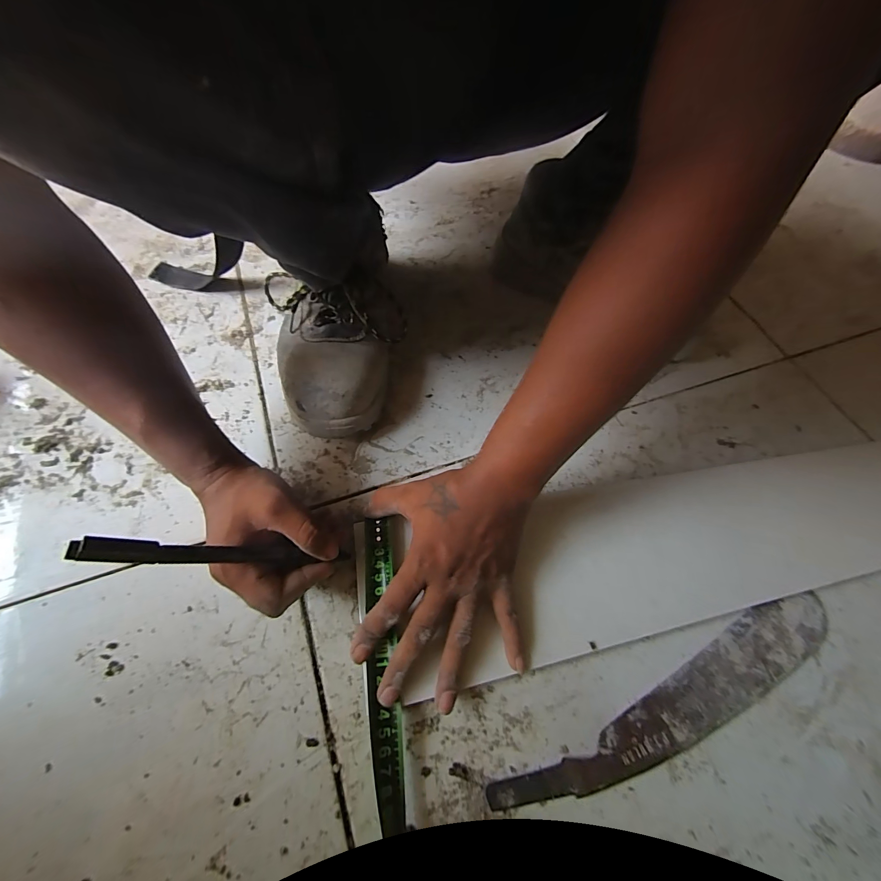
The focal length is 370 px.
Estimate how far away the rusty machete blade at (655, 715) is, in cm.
28.1
